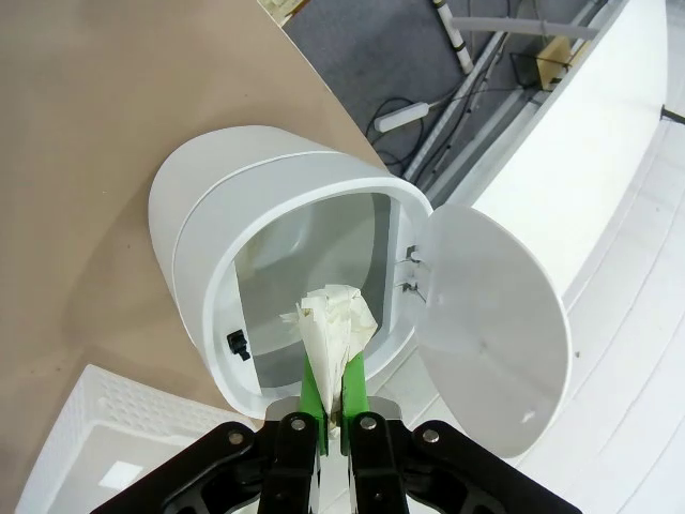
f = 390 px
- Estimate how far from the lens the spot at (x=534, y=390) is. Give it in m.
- 0.133 meters.
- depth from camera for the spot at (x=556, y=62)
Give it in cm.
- 164.5 centimeters.
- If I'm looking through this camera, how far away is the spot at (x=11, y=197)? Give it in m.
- 0.175 meters.
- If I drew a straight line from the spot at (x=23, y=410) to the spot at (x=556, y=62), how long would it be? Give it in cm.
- 233.5 centimeters.
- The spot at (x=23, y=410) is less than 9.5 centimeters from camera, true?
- No.
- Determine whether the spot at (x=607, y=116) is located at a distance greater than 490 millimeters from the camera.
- Yes.
